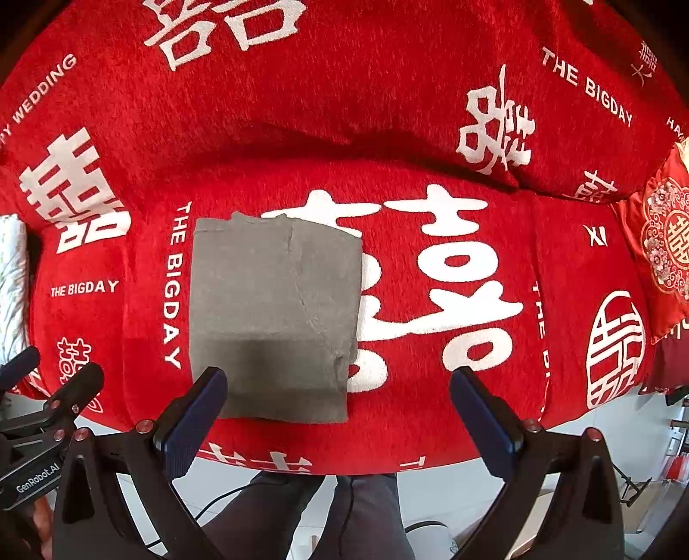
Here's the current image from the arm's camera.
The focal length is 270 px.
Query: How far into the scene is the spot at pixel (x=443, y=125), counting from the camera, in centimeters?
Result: 30.8cm.
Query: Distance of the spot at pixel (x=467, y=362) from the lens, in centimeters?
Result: 33.6cm.
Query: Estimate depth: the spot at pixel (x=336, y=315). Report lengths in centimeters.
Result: 31.8cm.
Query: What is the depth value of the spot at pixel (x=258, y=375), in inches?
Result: 12.0in.
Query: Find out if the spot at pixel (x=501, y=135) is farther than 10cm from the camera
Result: Yep.
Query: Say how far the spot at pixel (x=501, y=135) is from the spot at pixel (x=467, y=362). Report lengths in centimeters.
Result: 34.8cm.
